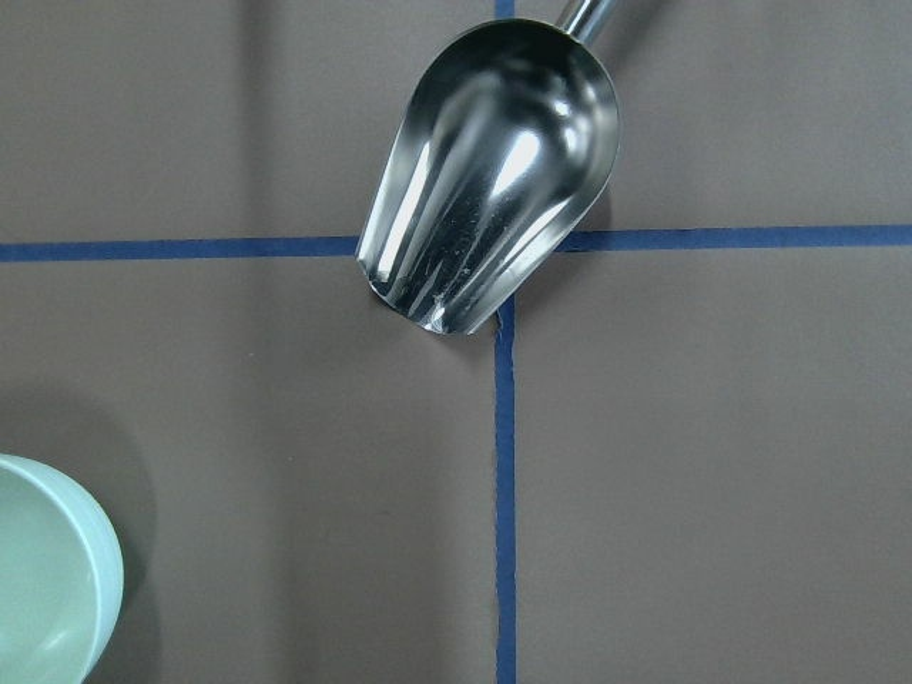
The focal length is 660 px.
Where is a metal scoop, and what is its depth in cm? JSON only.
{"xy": [492, 171], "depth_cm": 31.0}
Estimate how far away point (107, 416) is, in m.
0.353
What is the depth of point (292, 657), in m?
0.345
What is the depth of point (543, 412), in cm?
33.2
